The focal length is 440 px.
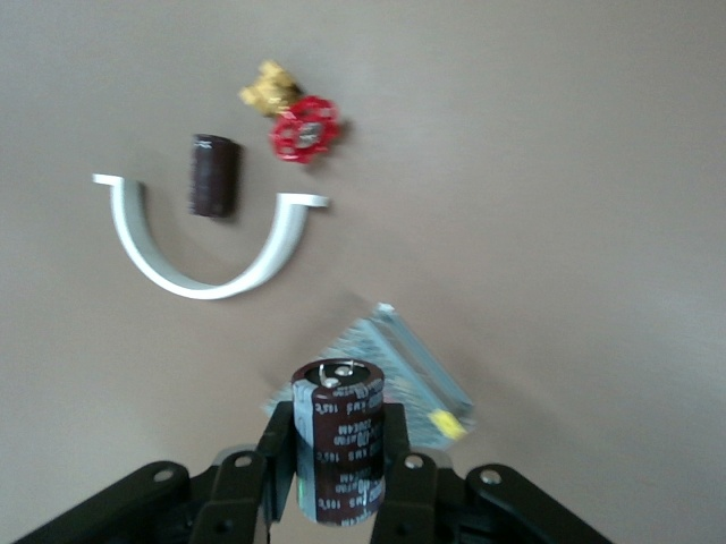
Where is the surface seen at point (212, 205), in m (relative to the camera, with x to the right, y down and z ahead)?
(-0.118, -0.055, 0.337)

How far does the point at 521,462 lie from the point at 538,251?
155 mm

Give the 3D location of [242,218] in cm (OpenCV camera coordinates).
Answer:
(-10.1, -4.8, 35.5)

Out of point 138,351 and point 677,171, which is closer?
point 677,171

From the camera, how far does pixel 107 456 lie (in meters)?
0.427

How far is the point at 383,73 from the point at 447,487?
280 mm

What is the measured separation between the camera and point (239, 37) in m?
0.336

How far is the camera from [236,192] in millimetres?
354

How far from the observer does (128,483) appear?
10.8 centimetres

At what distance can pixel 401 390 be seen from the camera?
0.985ft

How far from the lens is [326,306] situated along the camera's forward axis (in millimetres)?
344

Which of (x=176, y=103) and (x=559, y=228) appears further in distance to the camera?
(x=176, y=103)

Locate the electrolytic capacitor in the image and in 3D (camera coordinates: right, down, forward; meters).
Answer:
(337, 436), at (-0.009, 0.048, 0.132)

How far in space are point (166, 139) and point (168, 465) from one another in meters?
0.320

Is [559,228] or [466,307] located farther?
[466,307]

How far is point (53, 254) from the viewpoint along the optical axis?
16.27 inches

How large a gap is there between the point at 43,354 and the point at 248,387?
0.753 feet

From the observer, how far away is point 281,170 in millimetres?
341
